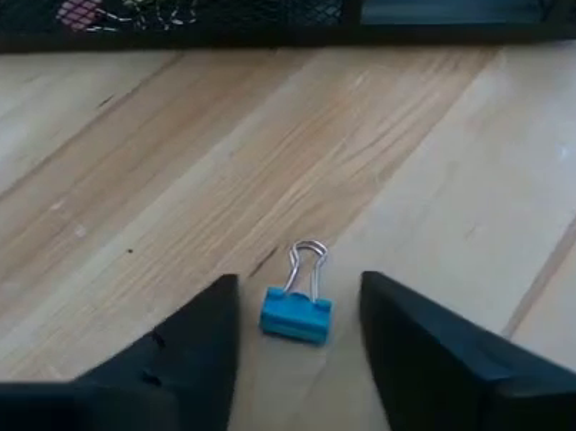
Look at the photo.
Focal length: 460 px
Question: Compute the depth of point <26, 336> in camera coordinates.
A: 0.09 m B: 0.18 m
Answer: A

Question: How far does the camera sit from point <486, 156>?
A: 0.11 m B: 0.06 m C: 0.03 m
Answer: A

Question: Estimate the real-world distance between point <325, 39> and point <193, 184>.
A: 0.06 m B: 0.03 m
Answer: A

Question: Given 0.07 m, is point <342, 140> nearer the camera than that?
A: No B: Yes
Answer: A

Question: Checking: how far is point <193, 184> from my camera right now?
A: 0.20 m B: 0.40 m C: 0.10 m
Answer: C

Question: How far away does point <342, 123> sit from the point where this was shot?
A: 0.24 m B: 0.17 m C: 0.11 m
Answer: C

